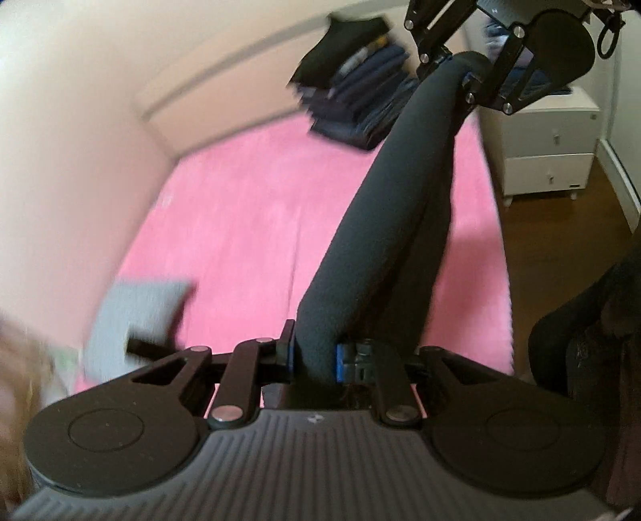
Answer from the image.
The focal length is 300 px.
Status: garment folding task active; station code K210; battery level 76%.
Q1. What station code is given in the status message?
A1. The station code is K210.

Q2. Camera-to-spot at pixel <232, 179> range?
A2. Estimated at 1.088 meters.

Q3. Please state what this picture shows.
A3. The picture shows black gripper equipment holding a piece of dark fabric in front of a bed with a pink cover, on which a stack of folded dark clothing rests.

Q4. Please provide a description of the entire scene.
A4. The scene is a bedroom containing a bed with a pink cover and a pale headboard, with a stack of folded dark garments near the headboard and a grey-blue cushion-like item on the left. A white drawer unit stands on a brown floor beside the bed. In the foreground, black mechanical grippers hold a length of dark fabric.

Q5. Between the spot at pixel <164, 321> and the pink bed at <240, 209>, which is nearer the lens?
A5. The spot at pixel <164, 321>, I think.

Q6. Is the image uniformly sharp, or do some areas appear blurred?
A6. Some areas appear blurred, particularly towards the left side of the image.

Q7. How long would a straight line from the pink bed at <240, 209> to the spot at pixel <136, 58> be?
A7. I'd say 1.013 meters.

